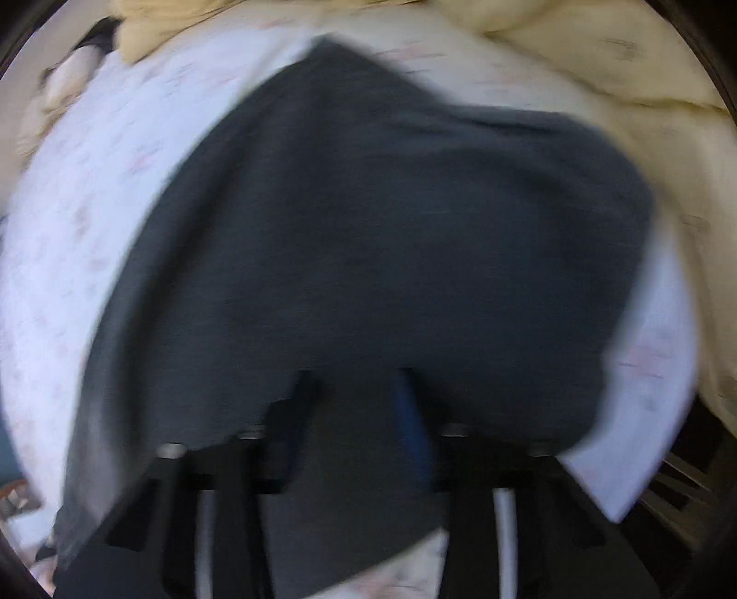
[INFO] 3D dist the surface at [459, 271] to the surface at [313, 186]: 8.5 cm
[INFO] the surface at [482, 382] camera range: 10.9 cm
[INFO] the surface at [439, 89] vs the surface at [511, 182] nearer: the surface at [511, 182]
